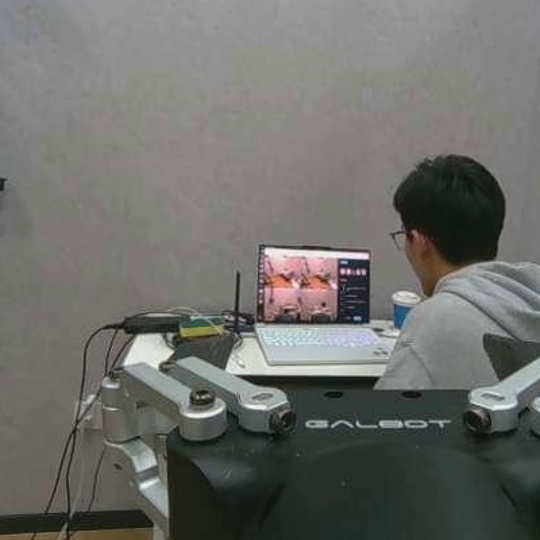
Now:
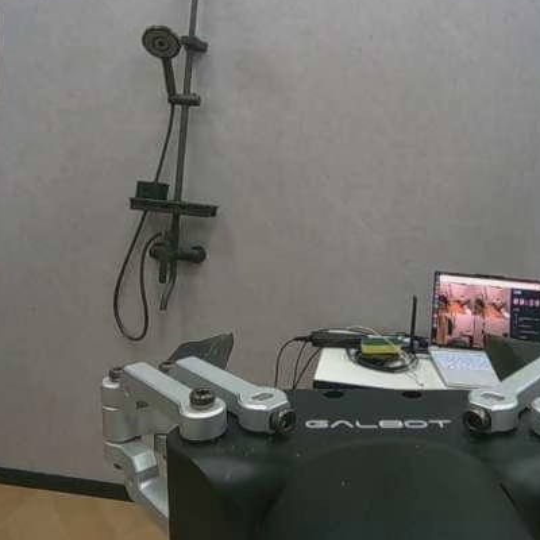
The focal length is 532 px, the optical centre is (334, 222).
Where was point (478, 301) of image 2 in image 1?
[302, 274]
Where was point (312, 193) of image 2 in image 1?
[123, 163]
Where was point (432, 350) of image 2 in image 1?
[258, 327]
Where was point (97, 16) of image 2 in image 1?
out of view
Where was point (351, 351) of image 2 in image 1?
[169, 336]
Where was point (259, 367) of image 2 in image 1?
[67, 360]
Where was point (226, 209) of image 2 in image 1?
[16, 183]
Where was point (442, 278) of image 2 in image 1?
[266, 251]
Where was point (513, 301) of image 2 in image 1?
[340, 272]
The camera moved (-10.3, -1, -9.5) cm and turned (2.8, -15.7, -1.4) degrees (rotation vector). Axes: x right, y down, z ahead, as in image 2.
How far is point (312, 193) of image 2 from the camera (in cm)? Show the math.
Match in image 1: (123, 163)
Lens distortion: small
With the camera's turn undone = (123, 163) rotated by (-2.8, 15.7, 1.4) degrees = (280, 189)
Shift in x = 280 − 312 = -32 px
Pixels from centre = 280 − 334 = -54 px
Depth = (focal length × move right − pixels from centre × move ahead) ÷ shift = (532 × (-10.3) − (-54) × (-9.5)) ÷ (-32) = (-5479.6 − 513) ÷ (-32) = -5992.6 ÷ (-32) = 187.3 cm
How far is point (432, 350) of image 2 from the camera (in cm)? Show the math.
Match in image 1: (258, 327)
Lens distortion: small
With the camera's turn undone = (258, 327) rotated by (-2.8, 15.7, 1.4) degrees = (402, 354)
Shift in x = 402 − 432 = -30 px
Pixels from centre = 402 − 334 = 68 px
Depth = (focal length × move right − pixels from centre × move ahead) ÷ shift = (532 × (-10.3) − 68 × (-9.5)) ÷ (-30) = (-5479.6 − (-646)) ÷ (-30) = -4833.6 ÷ (-30) = 161.1 cm
